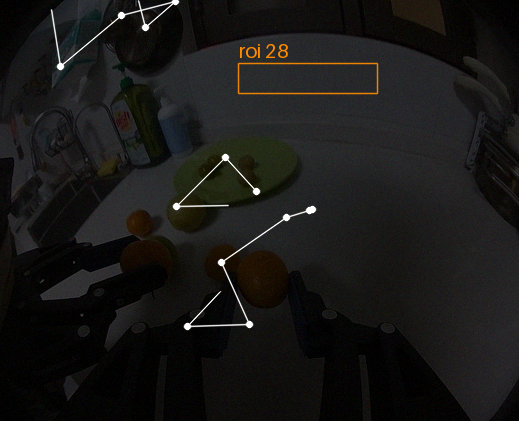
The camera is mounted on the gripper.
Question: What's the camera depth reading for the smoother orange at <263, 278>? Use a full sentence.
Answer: The smoother orange at <263, 278> appears at a camera distance of 105 millimetres.

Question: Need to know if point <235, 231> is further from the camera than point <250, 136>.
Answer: No.

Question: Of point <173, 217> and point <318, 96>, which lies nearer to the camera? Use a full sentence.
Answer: Of the two, point <173, 217> and point <318, 96>, the one nearest the camera is point <173, 217>.

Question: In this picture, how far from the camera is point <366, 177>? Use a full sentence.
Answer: Looking through the camera, point <366, 177> is about 298 millimetres away.

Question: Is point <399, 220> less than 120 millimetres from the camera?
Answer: No.

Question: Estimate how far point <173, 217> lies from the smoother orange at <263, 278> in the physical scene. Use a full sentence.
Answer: The smoother orange at <263, 278> and point <173, 217> sit about 171 millimetres from each other.

